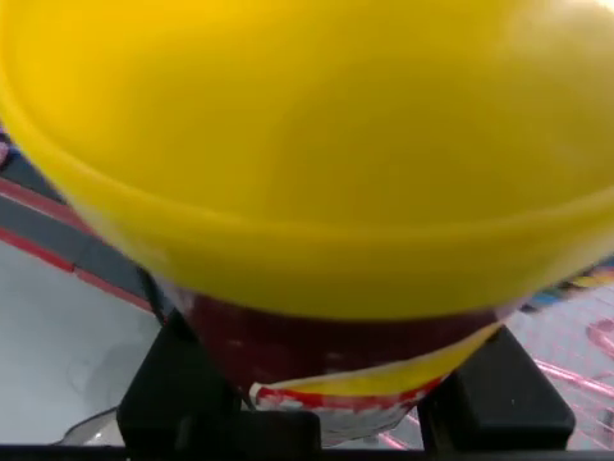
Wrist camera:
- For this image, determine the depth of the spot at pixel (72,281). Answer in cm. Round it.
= 121
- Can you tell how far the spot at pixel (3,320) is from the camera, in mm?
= 1185
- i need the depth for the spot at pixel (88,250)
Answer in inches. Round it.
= 45
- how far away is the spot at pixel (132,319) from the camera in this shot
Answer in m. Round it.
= 1.15
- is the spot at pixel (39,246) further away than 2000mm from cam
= Nope
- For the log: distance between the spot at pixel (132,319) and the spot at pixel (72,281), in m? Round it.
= 0.24
